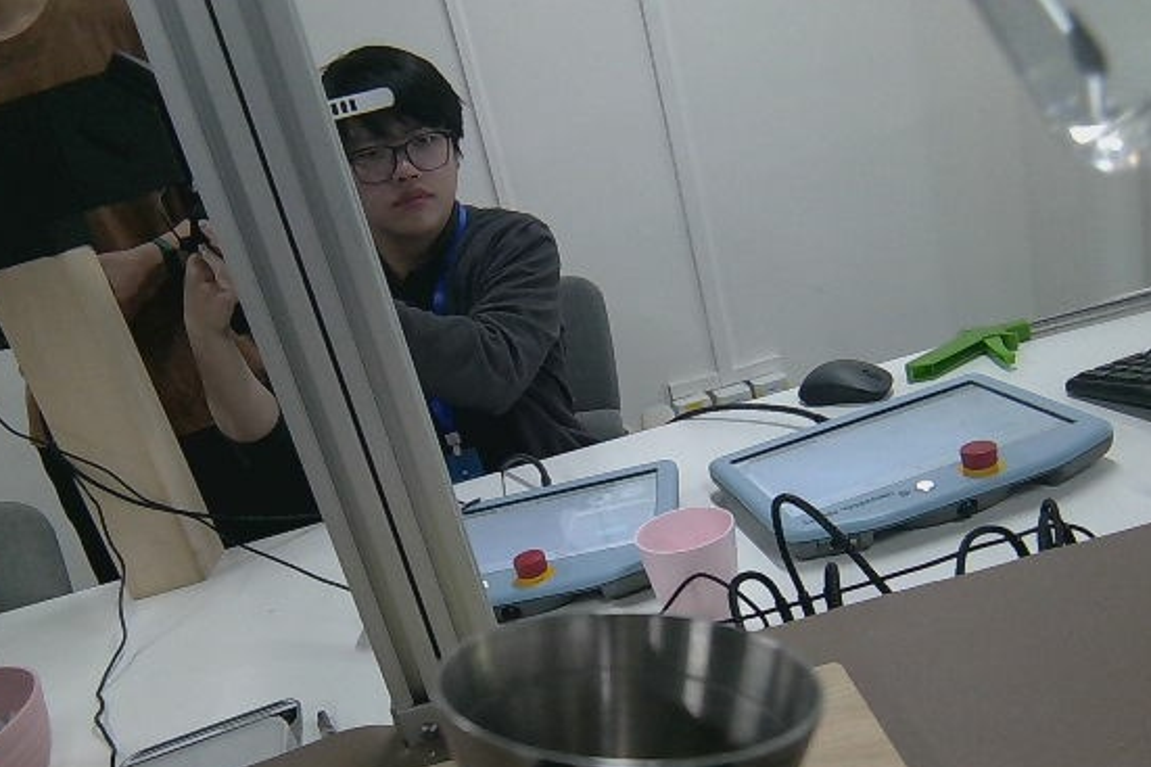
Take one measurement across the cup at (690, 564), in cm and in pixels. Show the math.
Actual size ~ 6.7 cm
Edge pixels: (644, 564), (736, 564)
Size in pixels = 736 - 644 = 92 px
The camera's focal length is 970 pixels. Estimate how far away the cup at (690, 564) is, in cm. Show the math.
Distance from the camera = focal length * actual size / size in pixels = 970 * 6.7 / 92 = 70.6 cm
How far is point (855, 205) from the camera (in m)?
2.34
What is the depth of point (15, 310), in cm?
103.1
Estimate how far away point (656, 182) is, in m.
2.28
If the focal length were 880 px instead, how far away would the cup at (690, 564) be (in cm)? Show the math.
Distance from the camera = focal length * actual size / size in pixels = 880 * 6.7 / 92 = 64.1 cm
